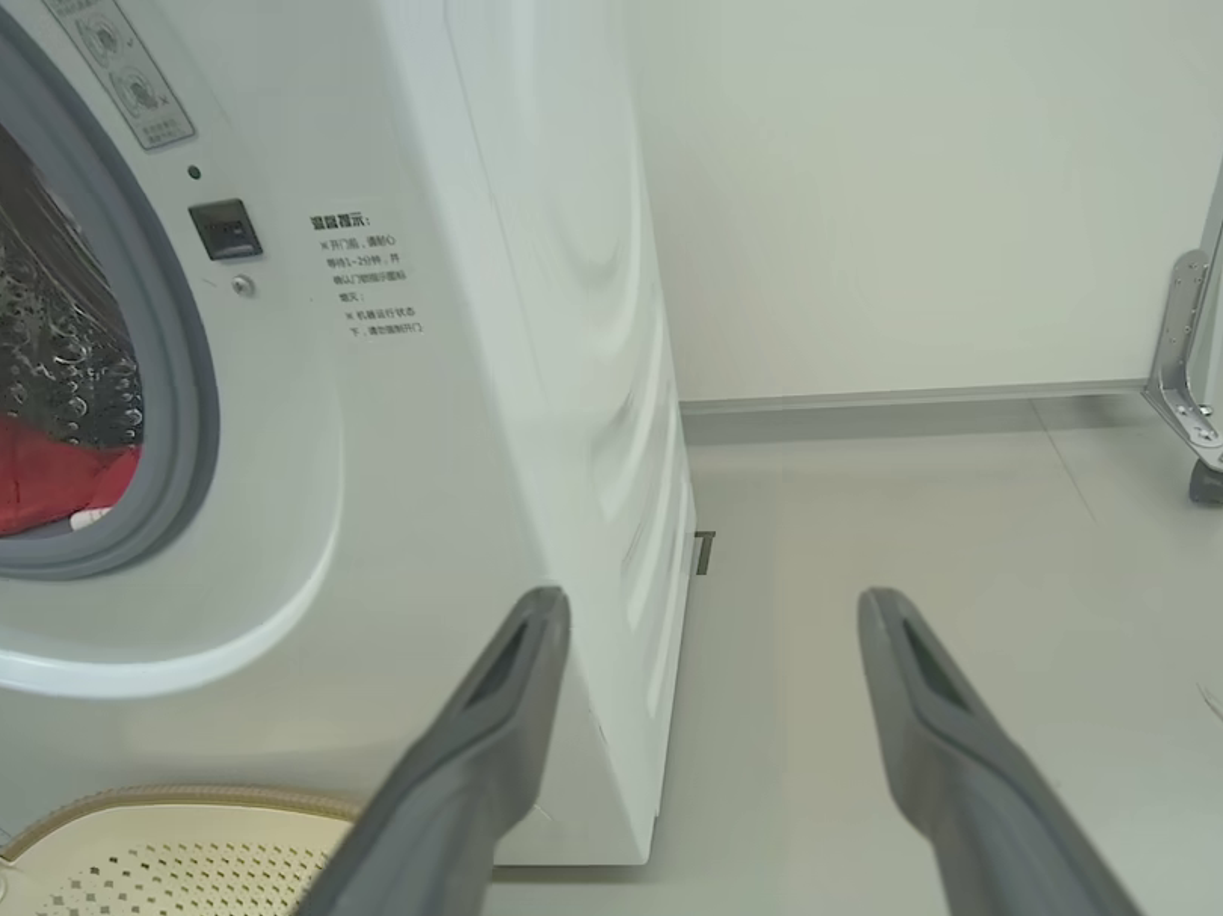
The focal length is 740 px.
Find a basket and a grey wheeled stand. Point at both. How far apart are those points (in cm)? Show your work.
Basket: at (151, 880), depth: about 49.5 cm
Grey wheeled stand: at (1219, 458), depth: about 76.2 cm
Difference across the image: about 97.7 cm
Depth difference = 76.2 - 49.5 = 26.7 cm
Total distance = sqrt(difference across the image^2 + depth difference^2) = sqrt(97.7^2 + 26.7^2) = 101.3 cm
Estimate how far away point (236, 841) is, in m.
0.473
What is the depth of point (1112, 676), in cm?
63.3
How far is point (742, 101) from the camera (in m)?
0.743
